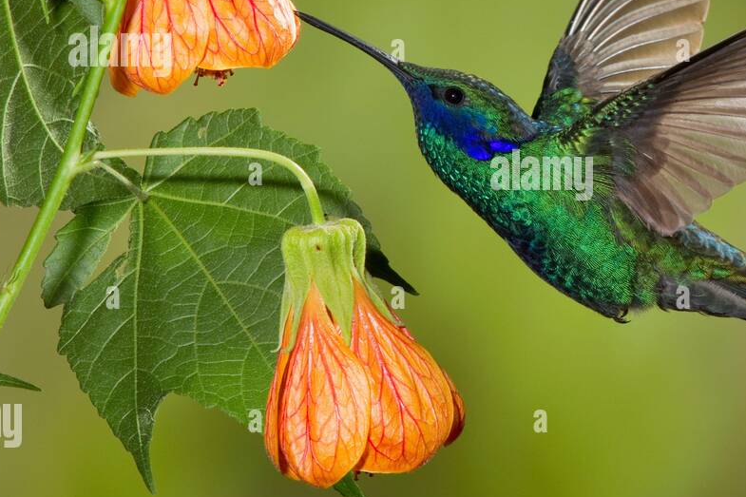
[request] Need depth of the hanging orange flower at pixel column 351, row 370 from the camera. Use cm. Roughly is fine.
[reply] The hanging orange flower at pixel column 351, row 370 sits about 32 cm away.
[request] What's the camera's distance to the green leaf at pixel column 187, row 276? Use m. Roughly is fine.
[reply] Maybe 0.34 m.
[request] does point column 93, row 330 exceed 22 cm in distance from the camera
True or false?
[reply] true
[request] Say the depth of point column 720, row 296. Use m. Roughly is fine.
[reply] I'd say 0.41 m.
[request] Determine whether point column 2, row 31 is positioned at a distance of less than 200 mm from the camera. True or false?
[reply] false
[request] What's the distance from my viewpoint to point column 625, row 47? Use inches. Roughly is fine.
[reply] Estimated at 18 in.
